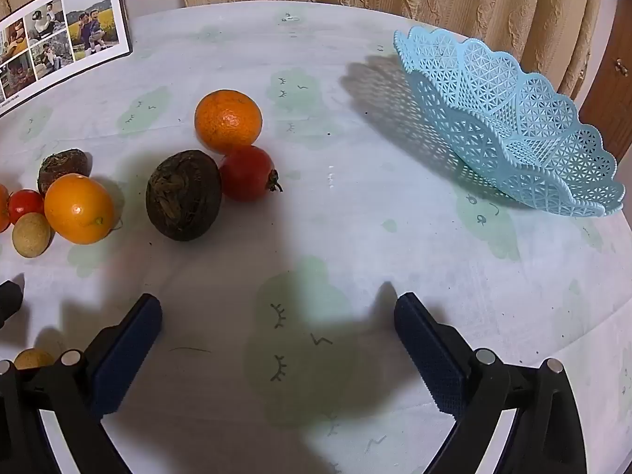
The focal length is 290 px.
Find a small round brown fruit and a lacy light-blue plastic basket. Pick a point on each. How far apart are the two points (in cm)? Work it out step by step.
Small round brown fruit: at (183, 190), depth ~ 11.7 cm
Lacy light-blue plastic basket: at (502, 118), depth ~ 19.8 cm
Gap in the image plane ~ 26.9 cm
Depth gap = 19.8 - 11.7 = 8.1 cm
Total distance = sqrt(gap in the image plane**2 + depth gap**2) = sqrt(26.9**2 + 8.1**2) = 28.1 cm
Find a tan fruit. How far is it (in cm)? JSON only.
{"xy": [30, 234], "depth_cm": 11.6}
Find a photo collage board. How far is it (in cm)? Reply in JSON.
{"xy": [69, 30], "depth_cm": 24.5}
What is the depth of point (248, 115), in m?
0.151
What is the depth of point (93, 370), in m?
0.057
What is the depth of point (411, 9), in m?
0.450
